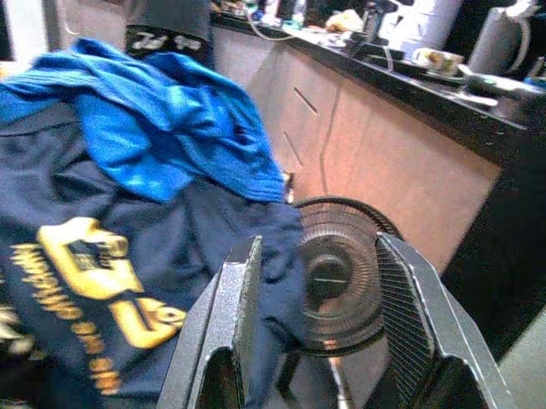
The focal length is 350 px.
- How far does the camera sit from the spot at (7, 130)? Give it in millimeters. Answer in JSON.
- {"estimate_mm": 277}
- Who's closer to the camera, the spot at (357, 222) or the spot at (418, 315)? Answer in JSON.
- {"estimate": "spot at (418, 315)"}
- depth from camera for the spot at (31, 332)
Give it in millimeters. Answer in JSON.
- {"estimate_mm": 205}
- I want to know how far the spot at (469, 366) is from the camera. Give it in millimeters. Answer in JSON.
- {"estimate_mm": 63}
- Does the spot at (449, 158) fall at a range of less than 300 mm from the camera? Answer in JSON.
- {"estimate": false}
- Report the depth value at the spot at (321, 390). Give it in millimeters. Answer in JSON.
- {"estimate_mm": 901}
